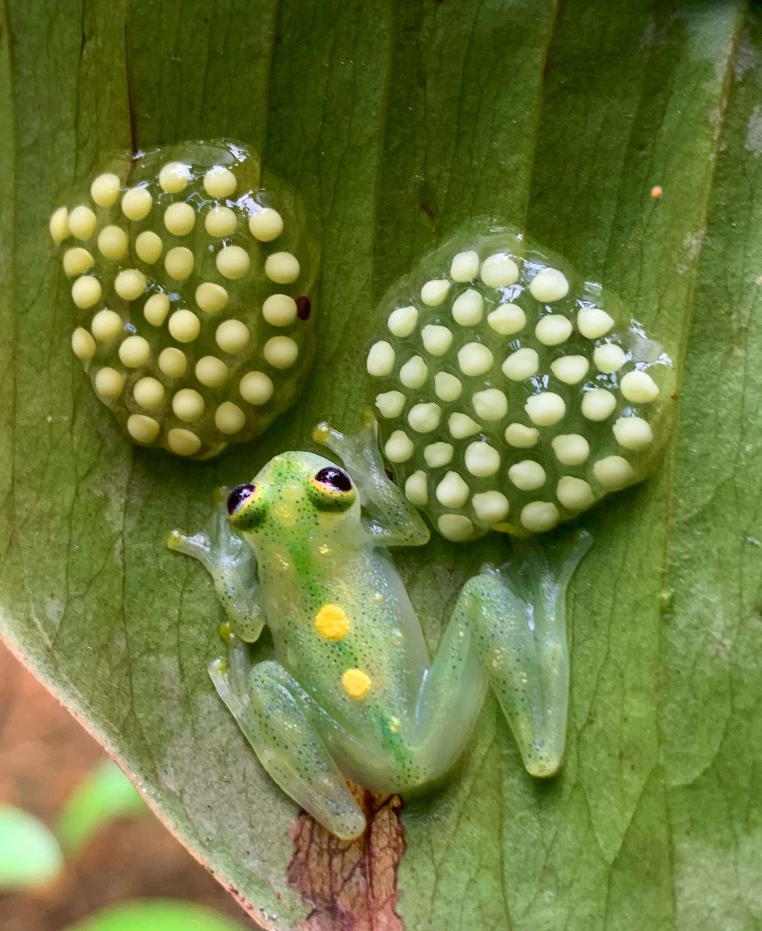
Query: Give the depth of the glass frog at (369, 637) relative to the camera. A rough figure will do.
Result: 8 cm
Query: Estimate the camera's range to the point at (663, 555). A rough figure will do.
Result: 8 cm
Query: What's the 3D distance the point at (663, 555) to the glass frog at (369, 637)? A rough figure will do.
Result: 2 cm
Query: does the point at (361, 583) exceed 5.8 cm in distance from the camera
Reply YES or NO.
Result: YES
